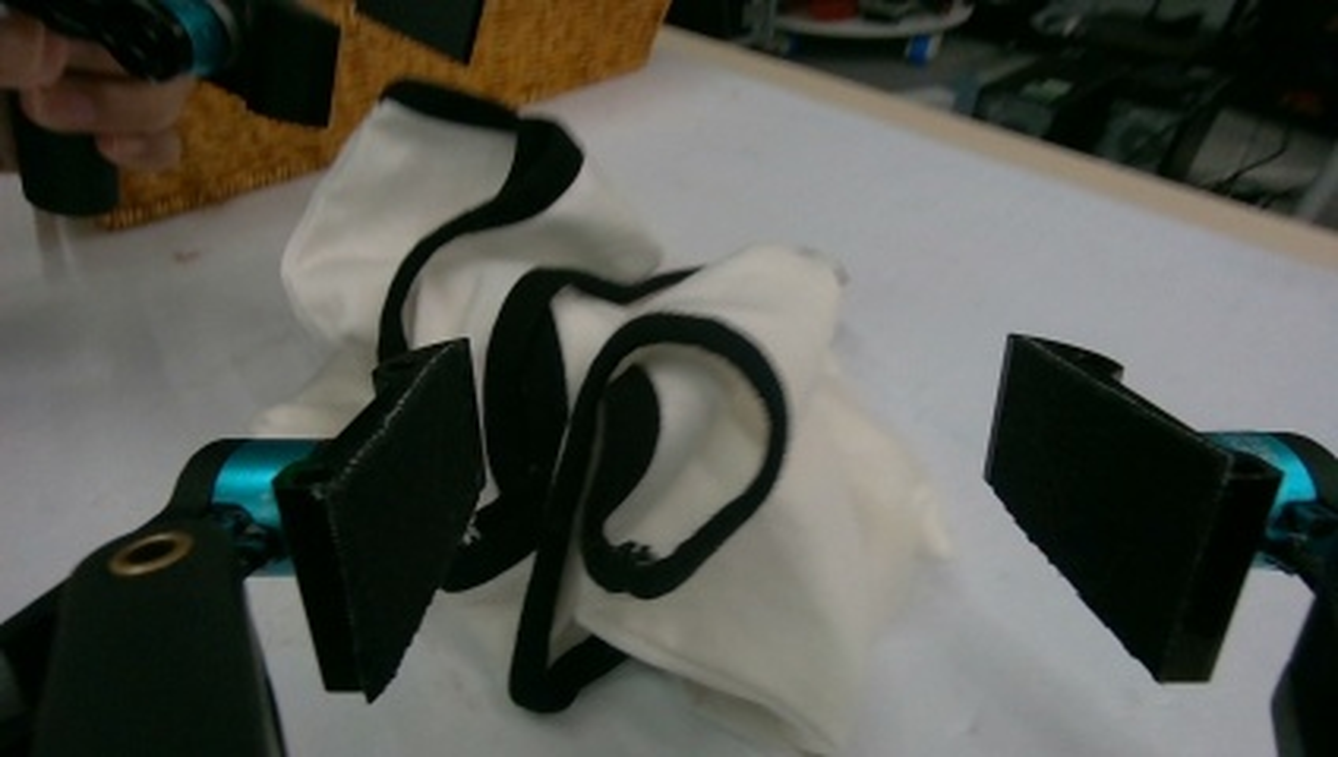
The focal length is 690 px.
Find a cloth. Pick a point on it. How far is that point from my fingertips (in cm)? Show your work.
Where the fingertips would meet: pixel (722, 417), depth: about 11.2 cm
Cloth: pixel (642, 531), depth: about 14.0 cm
Ahead = object depth - fingertip depth = 14.0 - 11.2 = 2.8 cm
Right of the fingertips: about -1.4 cm
Down from the fingertips: about 2.5 cm
Distance = sqrt(ahead^2 + right^2 + down^2) = sqrt(2.8^2 + (-1.4)^2 + 2.5^2) = 4.0 cm
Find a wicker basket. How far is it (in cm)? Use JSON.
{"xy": [553, 45], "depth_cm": 41.9}
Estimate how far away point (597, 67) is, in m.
0.457
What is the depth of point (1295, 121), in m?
1.911
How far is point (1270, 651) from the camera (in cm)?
16.5
